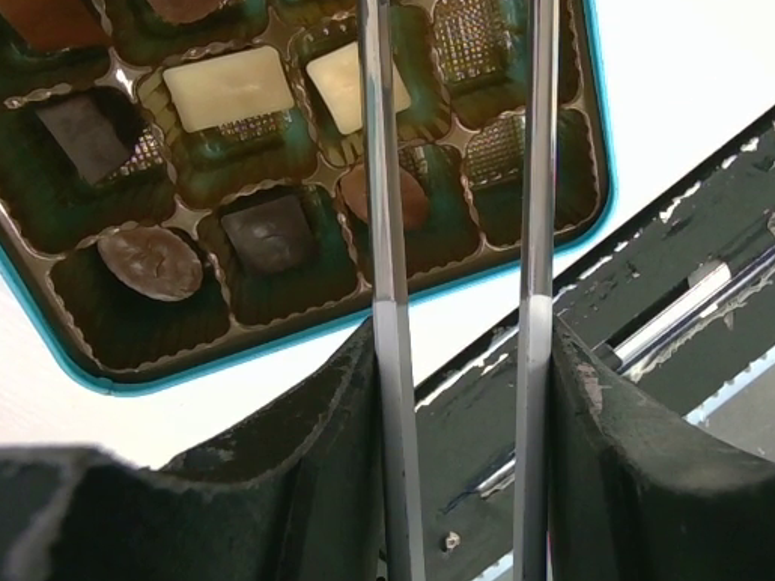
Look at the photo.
[request] Quick check: the white chocolate at (x=230, y=88) wider than 0.85 cm?
[reply] Yes
[request] Find the depth of the white chocolate at (x=230, y=88). Reply in plain English.
[reply] 20.7 cm.
[request] longest dimension the white chocolate at (x=230, y=88)
Reply in plain English.
[reply] Roughly 3.5 cm at its longest.
